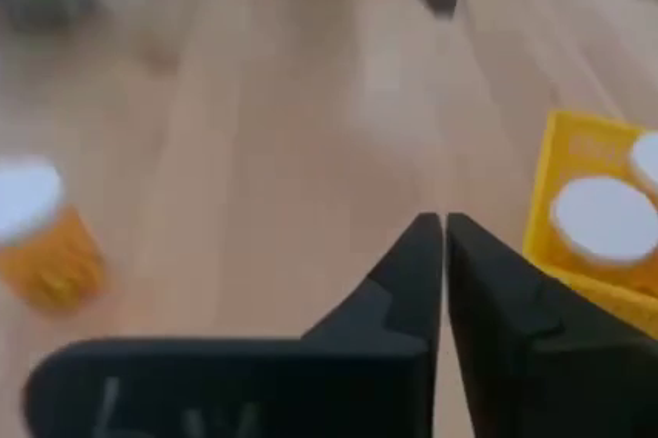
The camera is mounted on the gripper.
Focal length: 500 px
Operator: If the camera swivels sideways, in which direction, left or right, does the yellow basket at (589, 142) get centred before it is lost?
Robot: right
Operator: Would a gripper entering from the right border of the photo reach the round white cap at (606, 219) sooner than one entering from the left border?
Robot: yes
